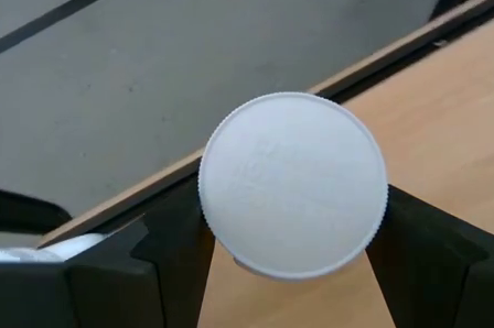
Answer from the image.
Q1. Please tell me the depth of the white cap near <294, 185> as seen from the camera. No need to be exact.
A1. approx. 3 in

